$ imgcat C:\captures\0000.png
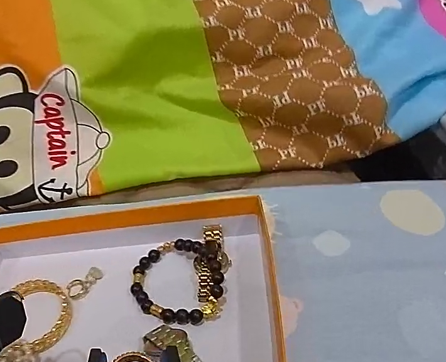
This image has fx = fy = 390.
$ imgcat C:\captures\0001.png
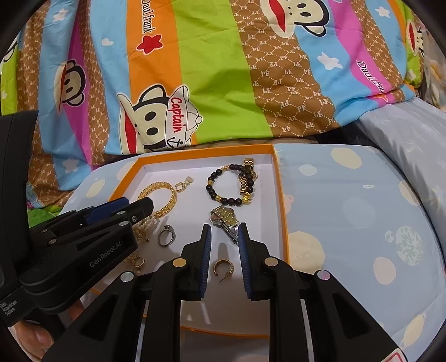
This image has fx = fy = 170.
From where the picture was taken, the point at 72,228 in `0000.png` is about 10 inches away.
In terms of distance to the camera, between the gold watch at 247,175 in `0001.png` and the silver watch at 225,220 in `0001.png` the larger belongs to the gold watch.
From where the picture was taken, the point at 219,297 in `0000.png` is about 9 inches away.
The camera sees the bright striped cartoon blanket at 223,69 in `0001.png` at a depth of 12 inches.
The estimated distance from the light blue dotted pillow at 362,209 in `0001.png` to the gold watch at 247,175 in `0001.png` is 6 inches.
